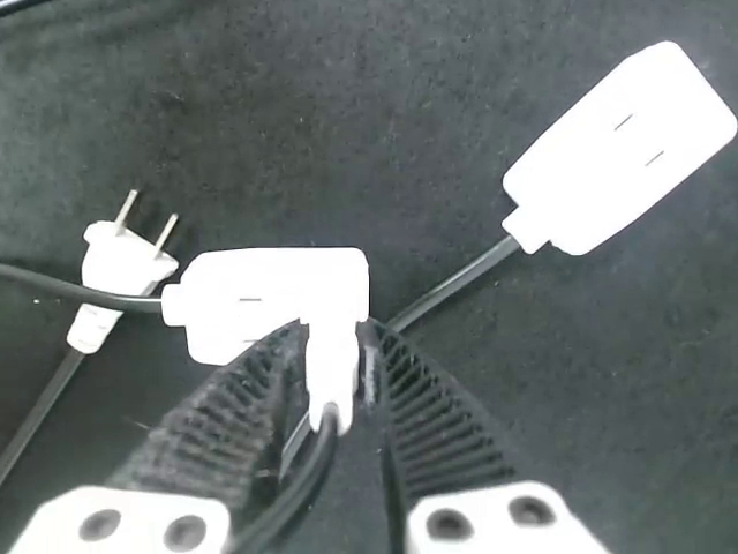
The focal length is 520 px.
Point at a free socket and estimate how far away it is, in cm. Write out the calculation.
Location: (623, 146)
Endpoints: (569, 110), (649, 206)
Apparent span = √((649 − 569)² + (206 − 110)²) = 125 px
Real span ≈ 3.1 cm
Depth = focal length × real span ÷ apparent span = 520 × 3.1 ÷ 125 = 12.9 cm
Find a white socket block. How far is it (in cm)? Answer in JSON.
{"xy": [266, 297], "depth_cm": 13.3}
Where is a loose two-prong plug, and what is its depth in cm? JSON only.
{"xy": [121, 253], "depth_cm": 14.7}
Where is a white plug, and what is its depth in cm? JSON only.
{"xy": [334, 361], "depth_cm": 11.2}
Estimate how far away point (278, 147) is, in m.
0.15
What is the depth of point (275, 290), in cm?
13.3
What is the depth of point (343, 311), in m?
0.12
